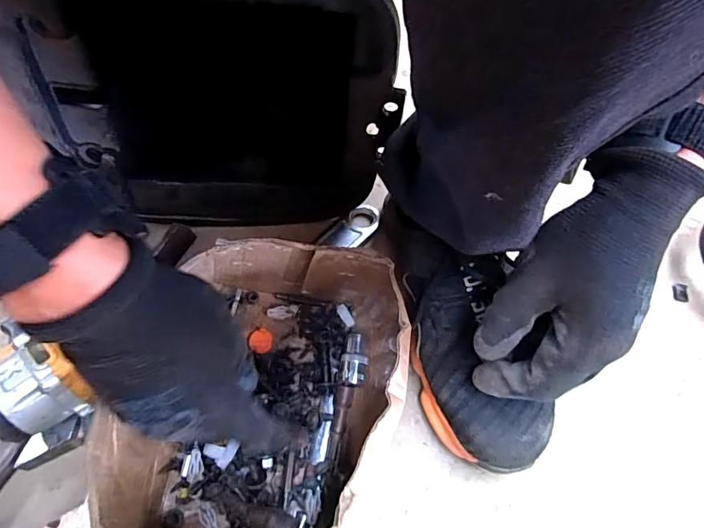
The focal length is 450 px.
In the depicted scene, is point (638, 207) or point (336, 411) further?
point (336, 411)

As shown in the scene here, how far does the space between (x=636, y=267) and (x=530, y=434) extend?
0.134m

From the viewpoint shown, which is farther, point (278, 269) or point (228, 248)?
point (278, 269)

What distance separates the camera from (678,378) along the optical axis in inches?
14.63

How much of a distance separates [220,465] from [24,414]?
0.125 m

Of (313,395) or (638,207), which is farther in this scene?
(313,395)

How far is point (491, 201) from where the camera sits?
20.0 cm

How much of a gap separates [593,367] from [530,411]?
0.242 ft

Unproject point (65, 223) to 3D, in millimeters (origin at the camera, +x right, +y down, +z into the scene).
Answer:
(-111, -16, 177)

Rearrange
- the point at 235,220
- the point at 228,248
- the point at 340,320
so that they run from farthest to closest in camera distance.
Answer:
the point at 235,220
the point at 340,320
the point at 228,248

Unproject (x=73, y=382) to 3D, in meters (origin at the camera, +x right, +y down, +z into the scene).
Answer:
(-0.176, 0.075, 0.290)

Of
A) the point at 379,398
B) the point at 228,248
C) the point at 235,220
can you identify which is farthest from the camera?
the point at 235,220

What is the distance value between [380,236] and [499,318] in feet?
0.650

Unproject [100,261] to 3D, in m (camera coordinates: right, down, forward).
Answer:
(-0.101, -0.001, 0.184)

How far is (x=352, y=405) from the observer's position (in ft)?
1.140

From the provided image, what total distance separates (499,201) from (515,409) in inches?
6.65

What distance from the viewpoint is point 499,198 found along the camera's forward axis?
19.4cm

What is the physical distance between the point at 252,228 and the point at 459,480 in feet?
0.943

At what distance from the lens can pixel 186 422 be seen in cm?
22.5

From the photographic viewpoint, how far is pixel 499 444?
0.295m

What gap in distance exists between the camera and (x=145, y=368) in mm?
207

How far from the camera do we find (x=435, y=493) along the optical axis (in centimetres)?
32.7

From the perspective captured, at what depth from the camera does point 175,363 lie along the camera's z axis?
213 mm
